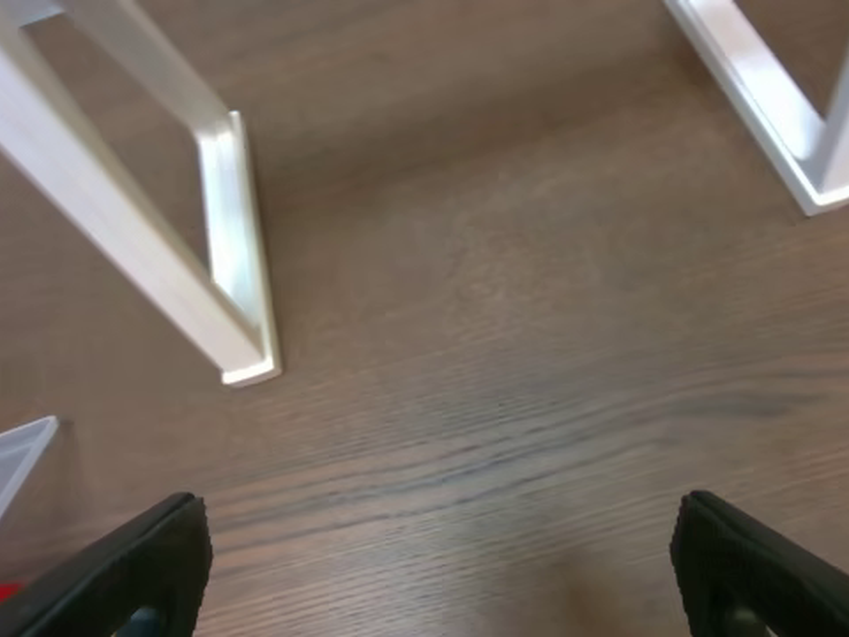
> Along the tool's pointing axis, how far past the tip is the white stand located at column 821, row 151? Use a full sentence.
The along-axis distance from the fingertips to the white stand located at column 821, row 151 works out to 18.3 cm.
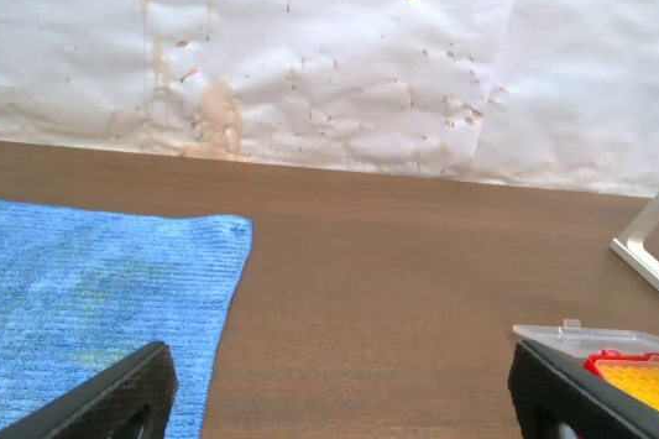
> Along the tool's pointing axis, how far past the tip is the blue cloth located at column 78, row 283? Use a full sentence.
The along-axis distance from the fingertips to the blue cloth located at column 78, row 283 works out to 19.3 cm.
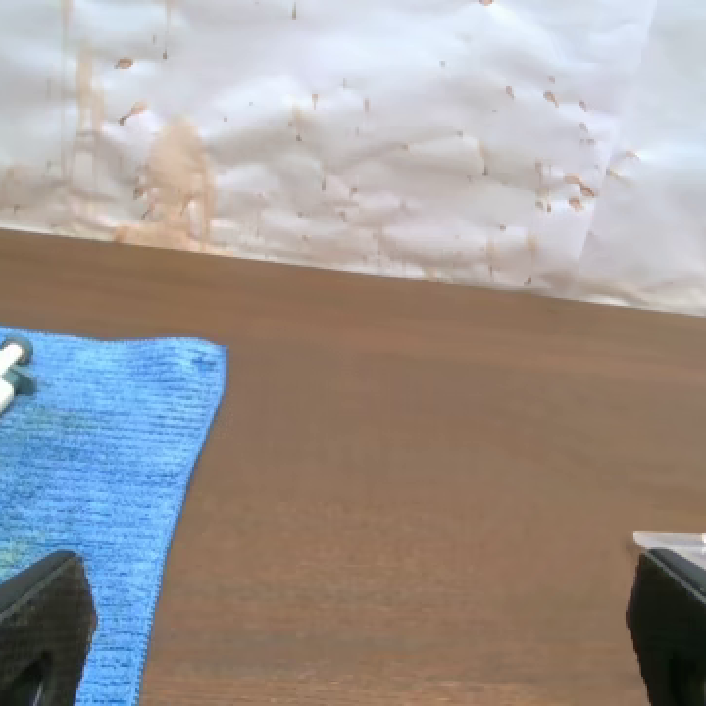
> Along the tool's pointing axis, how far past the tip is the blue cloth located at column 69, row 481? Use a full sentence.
The along-axis distance from the fingertips to the blue cloth located at column 69, row 481 works out to 18.3 cm.
